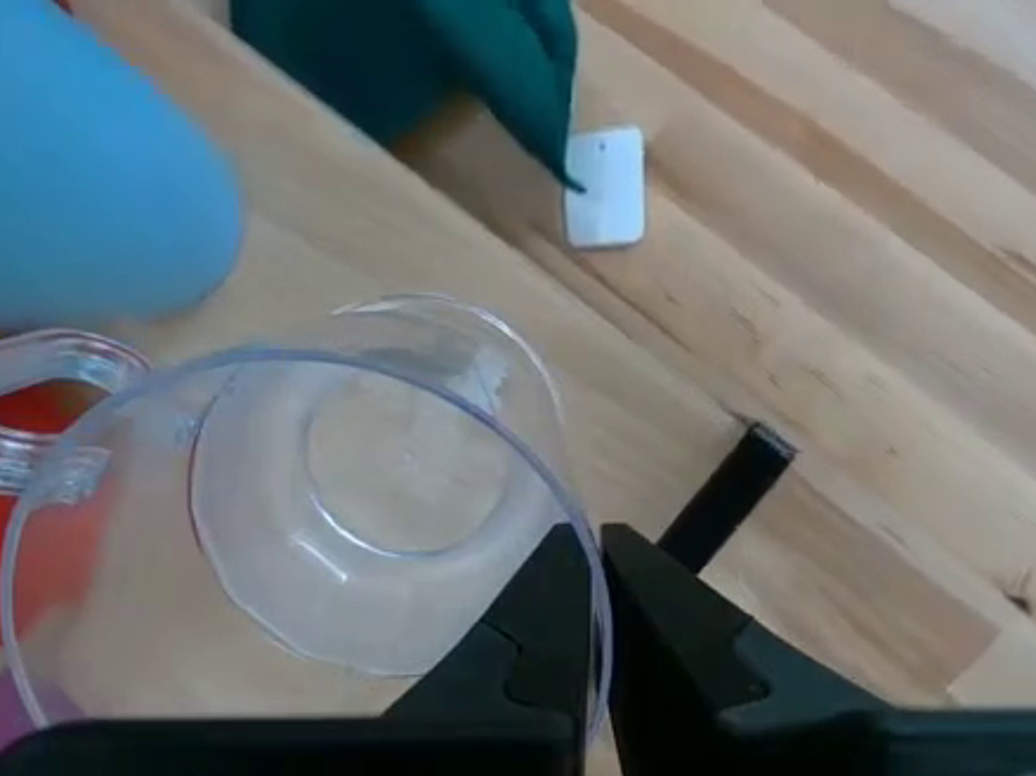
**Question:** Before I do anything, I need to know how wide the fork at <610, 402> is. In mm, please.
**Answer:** This photo doesn't show any fork.

